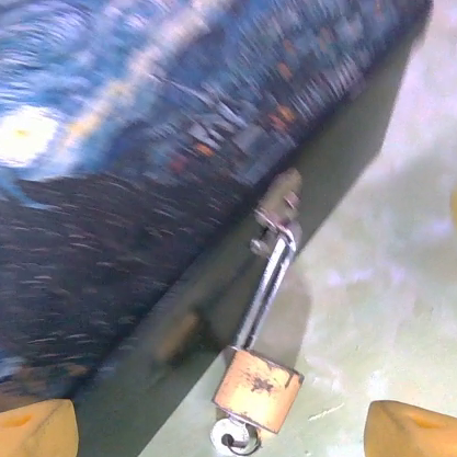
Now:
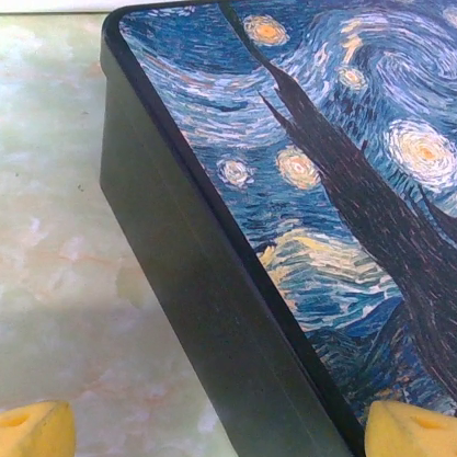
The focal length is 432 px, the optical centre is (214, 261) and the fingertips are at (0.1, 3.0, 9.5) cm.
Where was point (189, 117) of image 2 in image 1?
out of view
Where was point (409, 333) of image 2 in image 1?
out of view
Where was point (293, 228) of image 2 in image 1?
out of view
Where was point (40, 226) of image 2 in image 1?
out of view
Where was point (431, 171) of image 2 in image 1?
[25, 149]
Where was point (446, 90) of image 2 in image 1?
[53, 59]
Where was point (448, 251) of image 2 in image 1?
[35, 216]
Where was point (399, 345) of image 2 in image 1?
out of view
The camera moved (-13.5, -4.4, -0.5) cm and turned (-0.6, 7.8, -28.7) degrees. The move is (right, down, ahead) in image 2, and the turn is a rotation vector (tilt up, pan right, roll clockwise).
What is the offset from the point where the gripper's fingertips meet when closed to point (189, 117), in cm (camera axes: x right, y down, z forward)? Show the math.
In image 1: out of view, so can't triangulate
Estimated depth ≈ 13.0 cm
Right of the camera = (x - centre x) × depth / focal length = (189 - 214) × 13.0 / 432 = -0.8 cm
Down from the camera = (y - centre y) × depth / focal length = (117 - 261) × 13.0 / 432 = -4.3 cm
From the fingertips = (right, down, depth) - fingertips = (-0.8, -4.3, 13.0) - (0.1, 3.0, 9.5) = (-0.9, -7.3, 3.5) cm
Between the fingers? no
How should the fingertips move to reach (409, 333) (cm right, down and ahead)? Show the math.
In image 1: out of view, so can't triangulate
Estimated depth ≈ 11.7 cm
Right of the camera = (x - centre x) × depth / focal length = (409 - 214) × 11.7 / 432 = 5.3 cm
Down from the camera = (y - centre y) × depth / focal length = (333 - 261) × 11.7 / 432 = 1.9 cm
From the fingertips = (right, down, depth) - fingertips = (5.3, 1.9, 11.7) - (0.1, 3.0, 9.5) = (5.2, -1.1, 2.2) cm
Between the fingers? no
